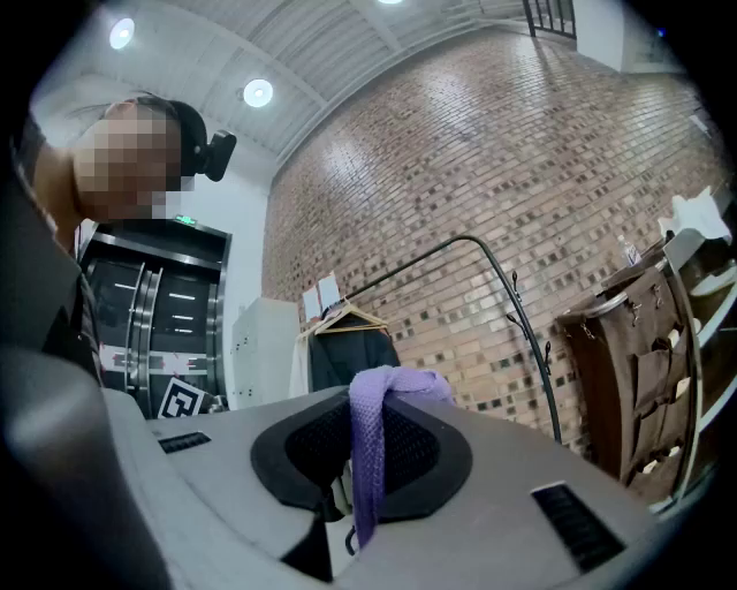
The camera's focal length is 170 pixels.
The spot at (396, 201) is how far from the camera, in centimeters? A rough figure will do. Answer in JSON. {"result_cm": 121}
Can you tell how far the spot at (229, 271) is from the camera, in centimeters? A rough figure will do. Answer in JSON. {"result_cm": 206}
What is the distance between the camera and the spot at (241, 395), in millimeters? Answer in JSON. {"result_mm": 1330}
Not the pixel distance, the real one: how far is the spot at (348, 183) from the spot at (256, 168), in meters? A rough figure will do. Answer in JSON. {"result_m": 3.24}
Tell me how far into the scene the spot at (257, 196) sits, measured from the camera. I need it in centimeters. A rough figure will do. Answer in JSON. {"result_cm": 287}
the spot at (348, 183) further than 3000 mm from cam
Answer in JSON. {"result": false}
